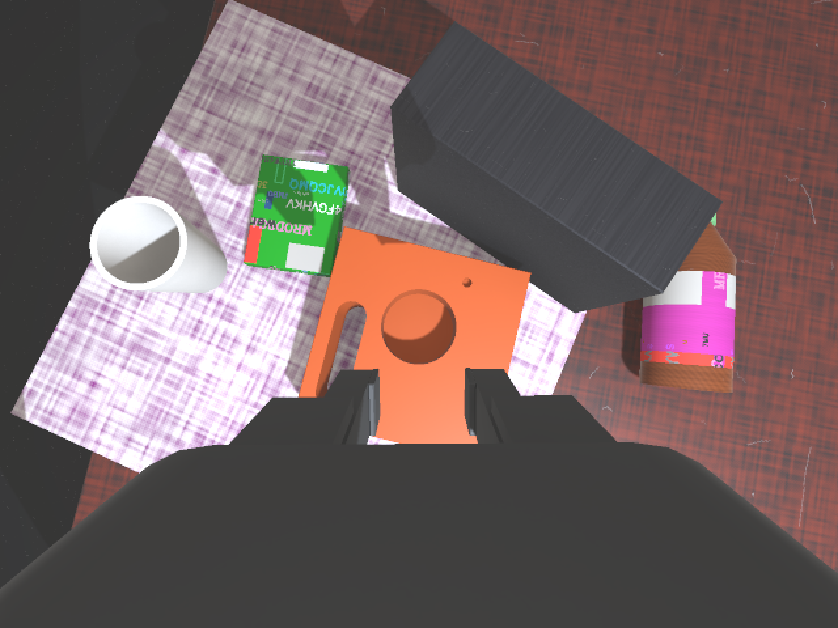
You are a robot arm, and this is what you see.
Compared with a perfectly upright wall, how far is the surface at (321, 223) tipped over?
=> Roughly 90°.
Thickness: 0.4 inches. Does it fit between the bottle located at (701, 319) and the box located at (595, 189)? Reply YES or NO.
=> YES.
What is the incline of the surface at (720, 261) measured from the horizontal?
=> Roughly 10°.
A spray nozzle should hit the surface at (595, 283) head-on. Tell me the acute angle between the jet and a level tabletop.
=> Roughly 0°.
